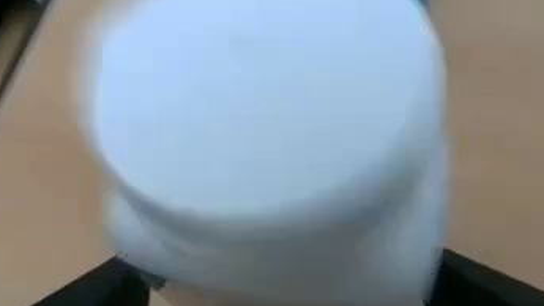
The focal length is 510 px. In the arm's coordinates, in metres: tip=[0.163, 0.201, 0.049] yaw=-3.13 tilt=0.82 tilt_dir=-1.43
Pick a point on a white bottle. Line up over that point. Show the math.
White bottle: pixel (268, 133)
Spot straight below the gripper: (279, 274)
Offset right in the picture ≈ 0.002 m
Offset up in the picture ≈ 0.000 m
Picture right, in the arm's axes = (cos(yaw), sin(yaw)) = (cos(-3.13), sin(-3.13)) = (-1.000, -0.012)
Picture up, in the arm's axes = (-sin(yaw), cos(yaw)) = (0.012, -1.000)
Move = offset right * picture right + offset up * picture up = 0.002 * (-1.000, -0.012) + 0.000 * (0.012, -1.000) = (-0.002, 0.000) m
New position = tip + move = (0.163, 0.201) + (-0.002, 0.000) = (0.161, 0.201) m
Length of the move = sqrt((-0.002)^2 + 0.000^2) = 0.002 m
Already lined up (within 0.02 m)? 0.002 < 0.02, so yes
